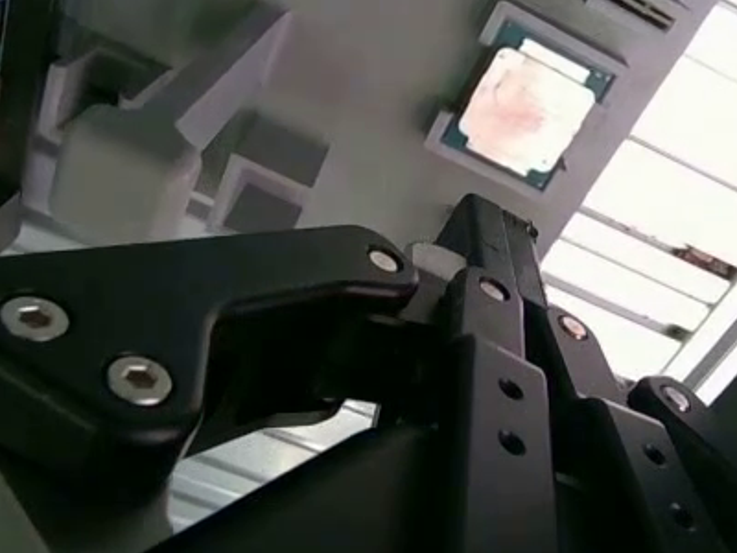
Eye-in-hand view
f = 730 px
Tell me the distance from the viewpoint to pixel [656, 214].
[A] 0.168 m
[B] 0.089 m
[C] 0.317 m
C
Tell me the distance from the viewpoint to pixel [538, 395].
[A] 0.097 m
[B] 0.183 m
A
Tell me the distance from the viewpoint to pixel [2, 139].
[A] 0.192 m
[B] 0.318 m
B
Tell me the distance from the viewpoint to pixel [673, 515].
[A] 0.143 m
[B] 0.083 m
B
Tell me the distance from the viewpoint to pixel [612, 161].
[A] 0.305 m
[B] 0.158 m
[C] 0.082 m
A
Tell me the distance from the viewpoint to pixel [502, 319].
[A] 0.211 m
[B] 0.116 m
B
